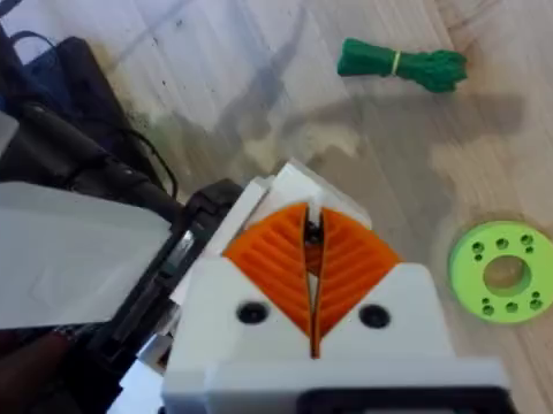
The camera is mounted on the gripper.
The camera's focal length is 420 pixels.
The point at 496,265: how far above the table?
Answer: 0.0 centimeters
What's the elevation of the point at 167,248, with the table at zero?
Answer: 19.3 centimeters
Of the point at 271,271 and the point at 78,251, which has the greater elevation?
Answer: the point at 271,271
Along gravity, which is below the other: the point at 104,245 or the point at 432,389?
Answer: the point at 104,245
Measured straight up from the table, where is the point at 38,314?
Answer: 23.6 centimeters
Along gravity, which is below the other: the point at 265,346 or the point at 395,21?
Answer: the point at 395,21
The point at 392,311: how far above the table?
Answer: 28.0 centimeters
